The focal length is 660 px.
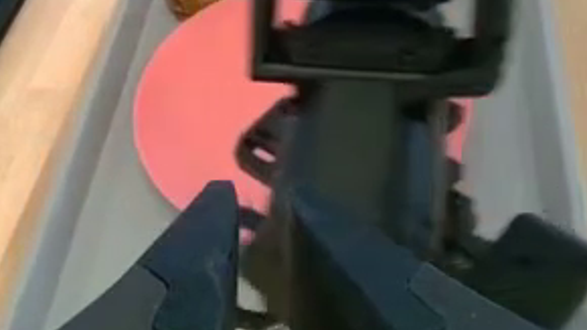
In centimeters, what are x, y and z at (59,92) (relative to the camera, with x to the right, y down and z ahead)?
(-20.5, -6.3, 55.0)

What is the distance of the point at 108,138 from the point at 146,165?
5.6cm

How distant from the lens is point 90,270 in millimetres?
451

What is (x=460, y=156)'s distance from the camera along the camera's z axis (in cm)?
46.6

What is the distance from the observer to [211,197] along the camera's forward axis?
0.096 m

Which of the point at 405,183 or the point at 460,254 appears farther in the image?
the point at 460,254

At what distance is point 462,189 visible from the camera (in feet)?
1.522

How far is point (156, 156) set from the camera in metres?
0.488

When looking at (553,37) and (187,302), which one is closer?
(187,302)

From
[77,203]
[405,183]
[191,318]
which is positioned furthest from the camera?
[77,203]

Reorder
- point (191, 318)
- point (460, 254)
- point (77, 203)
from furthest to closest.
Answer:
point (77, 203) → point (460, 254) → point (191, 318)

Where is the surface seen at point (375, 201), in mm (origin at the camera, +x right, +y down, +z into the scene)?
(23, 10, 200)

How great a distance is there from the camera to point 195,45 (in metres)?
0.545

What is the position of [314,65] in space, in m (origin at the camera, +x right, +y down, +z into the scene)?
(0.006, -0.034, 0.225)

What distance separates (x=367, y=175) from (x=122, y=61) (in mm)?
410

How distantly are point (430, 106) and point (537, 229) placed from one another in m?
0.109

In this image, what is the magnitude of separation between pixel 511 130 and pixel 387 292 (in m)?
0.434

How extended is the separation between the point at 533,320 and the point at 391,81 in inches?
5.11

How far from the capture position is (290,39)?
0.227 meters

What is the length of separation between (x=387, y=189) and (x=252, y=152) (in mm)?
182

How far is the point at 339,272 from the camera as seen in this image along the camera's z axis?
77mm

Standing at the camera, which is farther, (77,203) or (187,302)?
(77,203)

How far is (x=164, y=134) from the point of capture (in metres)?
0.499
